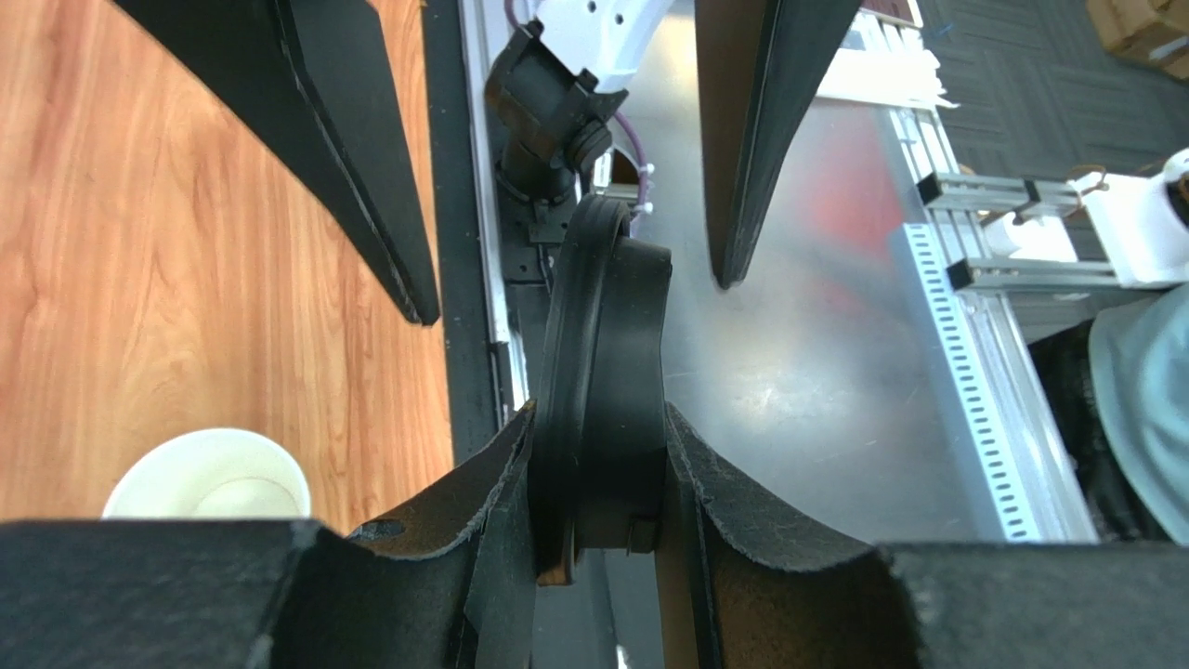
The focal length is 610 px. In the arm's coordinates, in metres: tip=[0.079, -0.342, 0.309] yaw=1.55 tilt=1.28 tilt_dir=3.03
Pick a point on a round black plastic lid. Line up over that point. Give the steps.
Round black plastic lid: at (603, 334)
Where the gripper would land: (600, 416)
Gap right in the image: about -0.012 m
Gap up in the image: about 0.004 m
Image right, in the arm's axes = (cos(yaw), sin(yaw)) = (cos(1.55), sin(1.55)) = (0.021, 1.000)
Image up, in the arm's axes = (-sin(yaw), cos(yaw)) = (-1.000, 0.021)
Move = gap right * image right + gap up * image up = -0.012 * (0.021, 1.000) + 0.004 * (-1.000, 0.021) = (-0.004, -0.012) m
Goal = tip + move = (0.079, -0.342) + (-0.004, -0.012) = (0.075, -0.354) m
Length of the move = sqrt((-0.004)^2 + (-0.012)^2) = 0.013 m
Lined up before the move (within 0.02 m)? 0.013 < 0.02, so yes
